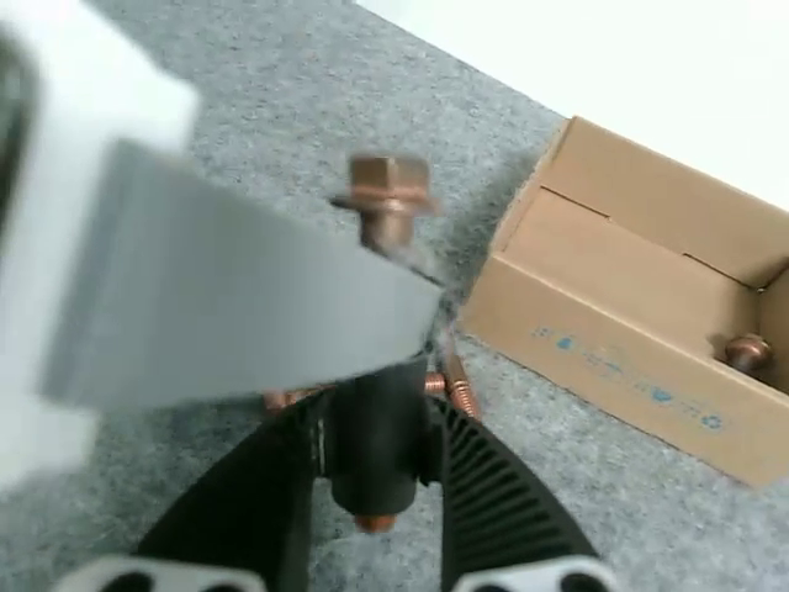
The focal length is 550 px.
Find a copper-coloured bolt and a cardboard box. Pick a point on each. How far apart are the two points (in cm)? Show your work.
Copper-coloured bolt: at (748, 354), depth ≈ 27.9 cm
Cardboard box: at (629, 264), depth ≈ 33.0 cm
Difference across the image ≈ 6.2 cm
Depth difference = 33.0 − 27.9 = 5.1 cm
Straight-line distance = √(difference across the image² + depth difference²) = √(6.2² + 5.1²) = 8.0 cm
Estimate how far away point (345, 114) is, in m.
0.373
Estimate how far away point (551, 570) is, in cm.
7.4
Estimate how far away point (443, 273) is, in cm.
28.7
